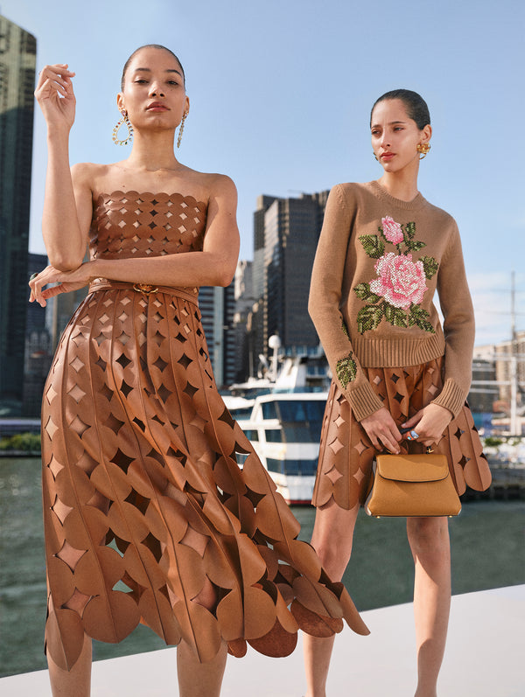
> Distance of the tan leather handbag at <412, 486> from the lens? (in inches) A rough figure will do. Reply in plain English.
The tan leather handbag at <412, 486> sits 101 inches from the camera.
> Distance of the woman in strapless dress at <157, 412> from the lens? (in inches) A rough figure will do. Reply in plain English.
The woman in strapless dress at <157, 412> sits 87 inches from the camera.
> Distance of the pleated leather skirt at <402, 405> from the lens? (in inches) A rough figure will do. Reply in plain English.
The pleated leather skirt at <402, 405> sits 105 inches from the camera.
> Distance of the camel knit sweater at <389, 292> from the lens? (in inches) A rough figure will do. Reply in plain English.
The camel knit sweater at <389, 292> sits 105 inches from the camera.
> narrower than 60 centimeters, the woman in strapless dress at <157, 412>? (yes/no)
yes
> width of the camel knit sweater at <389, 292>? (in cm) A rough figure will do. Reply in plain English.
Width-wise, the camel knit sweater at <389, 292> comes in at 44 centimeters.
